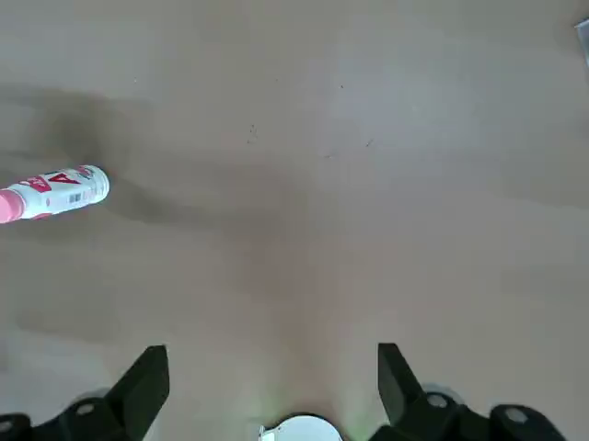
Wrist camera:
- Tell me if point x=55, y=268 is beyond 40 centimetres from the camera.
- Yes.
- How distant is point x=359, y=152 from point x=434, y=114, in cm? A rough figure will do. Say it as you would aloud.
- Thirteen centimetres.
- What's the depth to point x=399, y=388, in cm? A rough figure will do. Say it as you would aloud.
- Eleven centimetres.
- Figure out the depth difference between point x=222, y=355 and the closer point x=434, y=114
Answer in cm. A rough figure will do. Say it as you would aloud.
- Thirteen centimetres.
- Using depth, how far is point x=222, y=355 from point x=55, y=268, in cm? A rough figure will do. Say it as you would aloud.
- Thirty-six centimetres.
- Quick one: depth of point x=197, y=289, in cm? A rough figure will do. Say it as you would aloud.
- Sixty-seven centimetres.
- Where along the depth axis is point x=359, y=152, counting from the camera, in cm? A rough figure will do. Say it as you would aloud.
- Fifty-nine centimetres.
- How far is point x=45, y=364 from where the picture was taken, in cm? A rough figure will do. Say it as you would aloud.
- Seventy-three centimetres.
